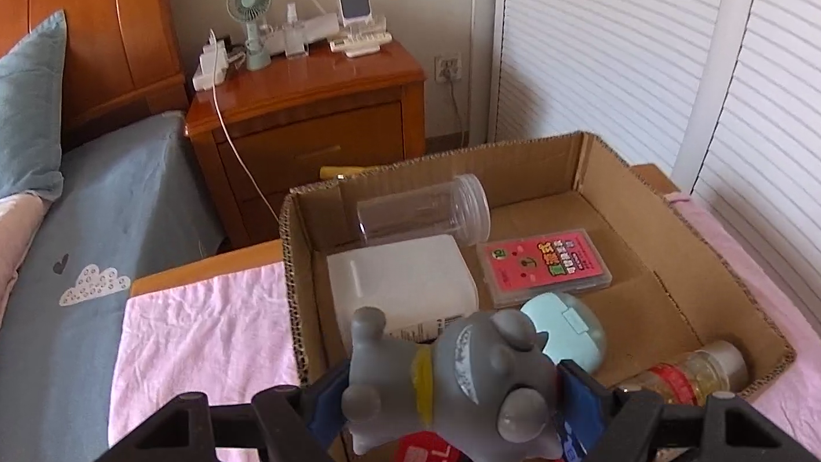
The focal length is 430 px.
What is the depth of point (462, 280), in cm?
25.4
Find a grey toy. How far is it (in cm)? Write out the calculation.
Pixel: (484, 386)
Edge pixels: (345, 390), (556, 394)
Size in pixels = sqrt((556 - 345)**2 + (394 - 390)**2) = 211 px
Real size ~ 6.1 cm
Distance from the camera = focal length * real size / size in pixels = 430 * 6.1 / 211 = 12.4 cm
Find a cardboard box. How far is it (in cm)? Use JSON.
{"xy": [674, 297], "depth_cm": 28.6}
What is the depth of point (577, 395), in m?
0.117
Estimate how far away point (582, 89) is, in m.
0.868
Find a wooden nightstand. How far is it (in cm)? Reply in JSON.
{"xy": [297, 116], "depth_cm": 73.5}
